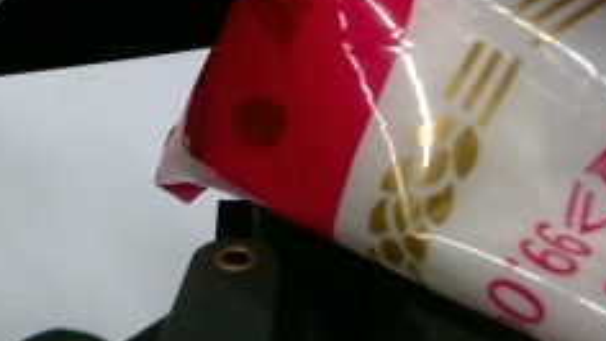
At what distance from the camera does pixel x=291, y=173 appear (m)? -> It's roughly 0.068 m from the lens.
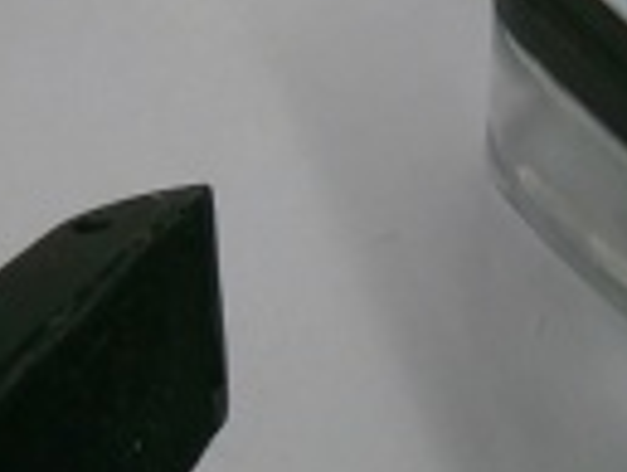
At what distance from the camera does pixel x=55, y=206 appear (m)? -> It's roughly 0.237 m from the lens.
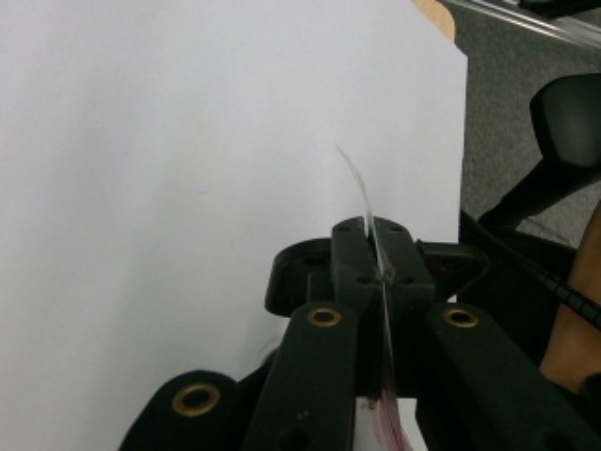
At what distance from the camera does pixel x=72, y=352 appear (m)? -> It's roughly 0.253 m from the lens.
